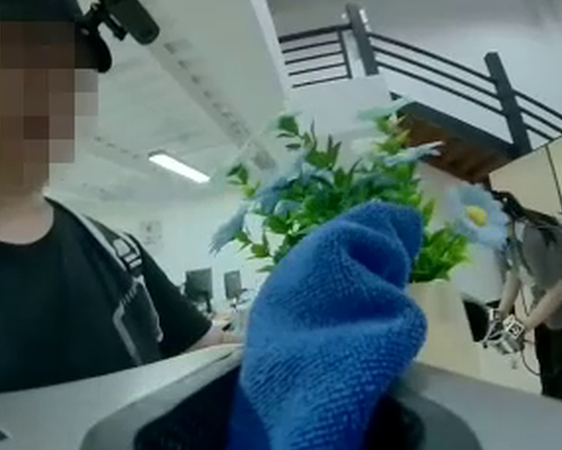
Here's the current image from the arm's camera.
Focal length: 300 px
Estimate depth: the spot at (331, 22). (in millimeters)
I'd say 4603mm.
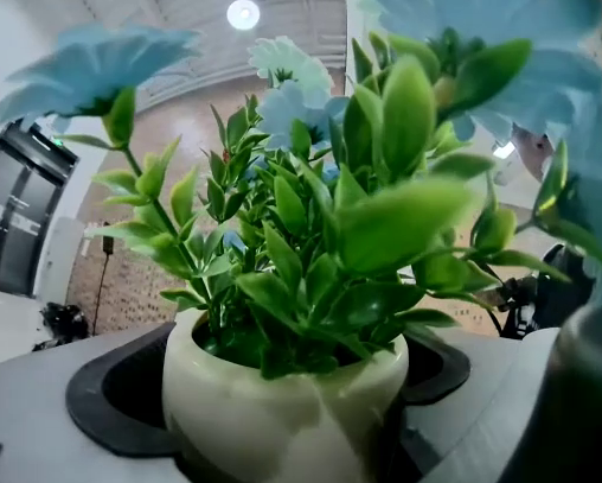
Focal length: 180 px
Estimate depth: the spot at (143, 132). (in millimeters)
I'd say 2671mm.
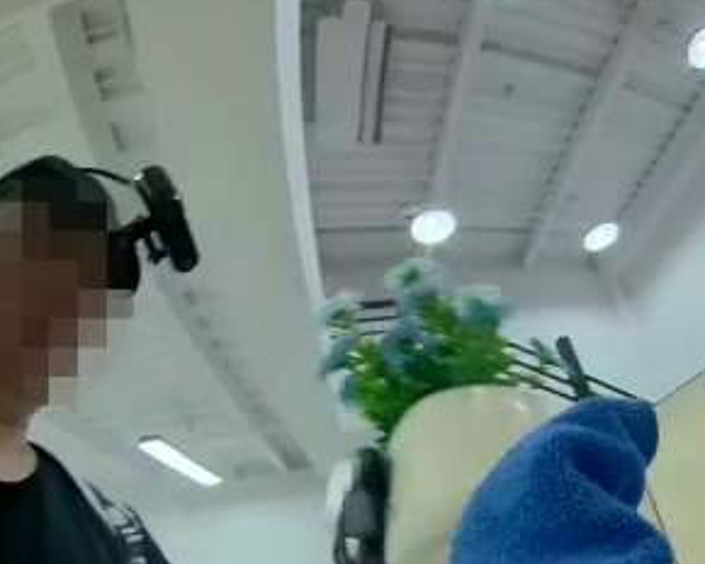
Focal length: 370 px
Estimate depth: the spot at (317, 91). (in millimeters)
I'd say 4538mm.
